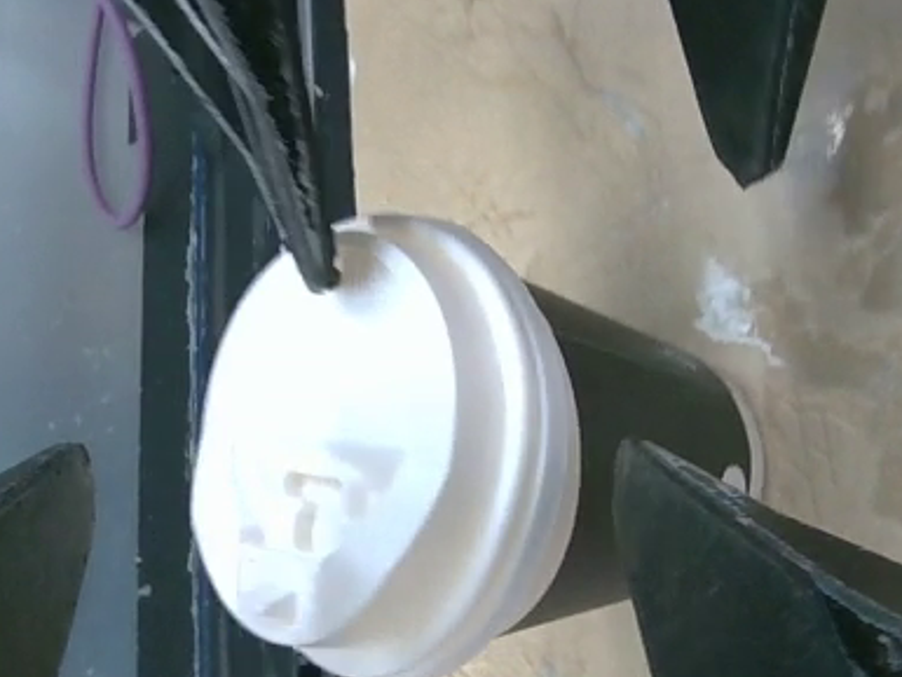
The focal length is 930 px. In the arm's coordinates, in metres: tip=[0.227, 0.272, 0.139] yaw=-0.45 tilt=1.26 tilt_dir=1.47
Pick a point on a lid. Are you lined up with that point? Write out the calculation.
Lid: at (326, 443)
Where the gripper would land if lowered vertically: (380, 465)
Gap right in the picture ≈ -0.015 m
Gap up in the picture ≈ 0.005 m
Picture right, in the arm's axes = (cos(yaw), sin(yaw)) = (cos(-0.45), sin(-0.45)) = (0.900, -0.435)
Picture up, in the arm's axes = (-sin(yaw), cos(yaw)) = (0.435, 0.900)
Move = gap right * picture right + gap up * picture up = -0.015 * (0.900, -0.435) + 0.005 * (0.435, 0.900) = (-0.011, 0.011) m
Goal = tip + move = (0.227, 0.272) + (-0.011, 0.011) = (0.216, 0.283) m
Distance to move = sqrt((-0.011)^2 + 0.011^2) = 0.016 m
Lined up (within 0.02 m)? 0.016 < 0.02, so yes
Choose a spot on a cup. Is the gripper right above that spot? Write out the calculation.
Cup: at (415, 429)
Where the gripper would land if lowered vertically: (380, 465)
Gap right in the picture ≈ 0.009 m
Gap up in the picture ≈ 0.005 m
Picture right, in the arm's axes = (cos(yaw), sin(yaw)) = (cos(-0.45), sin(-0.45)) = (0.900, -0.435)
Picture up, in the arm's axes = (-sin(yaw), cos(yaw)) = (0.435, 0.900)
Move = gap right * picture right + gap up * picture up = 0.009 * (0.900, -0.435) + 0.005 * (0.435, 0.900) = (0.010, 0.001) m
Goal = tip + move = (0.227, 0.272) + (0.010, 0.001) = (0.237, 0.273) m
Distance to move = sqrt(0.010^2 + 0.001^2) = 0.010 m
Lined up (within 0.02 m)? 0.010 < 0.02, so yes
